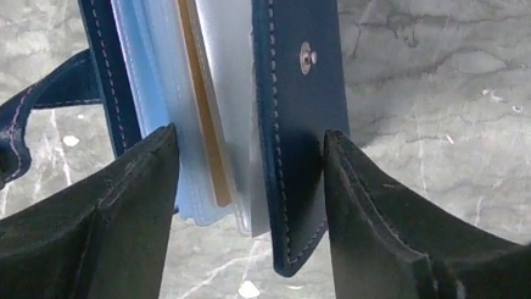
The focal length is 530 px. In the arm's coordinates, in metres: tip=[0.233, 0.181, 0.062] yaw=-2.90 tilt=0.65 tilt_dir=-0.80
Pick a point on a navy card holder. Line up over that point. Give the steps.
Navy card holder: at (294, 17)
Spot straight below the gripper: (249, 139)
Gap right in the image ≈ 0.013 m
Gap up in the image ≈ 0.037 m
Image right, in the arm's axes = (cos(yaw), sin(yaw)) = (cos(-2.90), sin(-2.90)) = (-0.971, -0.239)
Image up, in the arm's axes = (-sin(yaw), cos(yaw)) = (0.239, -0.971)
Move = gap right × image right + gap up × image up = 0.013 × (-0.971, -0.239) + 0.037 × (0.239, -0.971) = (-0.004, -0.039) m
Goal = tip + move = (0.233, 0.181) + (-0.004, -0.039) = (0.229, 0.142) m
Length of the move = √((-0.004)² + (-0.039)²) = 0.039 m
Already lined up (within 0.02 m)? 0.039 ≥ 0.02, so no
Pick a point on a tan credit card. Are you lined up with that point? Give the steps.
Tan credit card: at (205, 97)
Spot straight below the gripper: (249, 139)
Gap right in the image ≈ -0.009 m
Gap up in the image ≈ 0.015 m
Image right, in the arm's axes = (cos(yaw), sin(yaw)) = (cos(-2.90), sin(-2.90)) = (-0.971, -0.239)
Image up, in the arm's axes = (-sin(yaw), cos(yaw)) = (0.239, -0.971)
Move = gap right × image right + gap up × image up = -0.009 × (-0.971, -0.239) + 0.015 × (0.239, -0.971) = (0.012, -0.012) m
Goal = tip + move = (0.233, 0.181) + (0.012, -0.012) = (0.245, 0.169) m
Length of the move = √(0.012² + (-0.012)²) = 0.017 m
Lined up (within 0.02 m)? 0.017 < 0.02, so yes
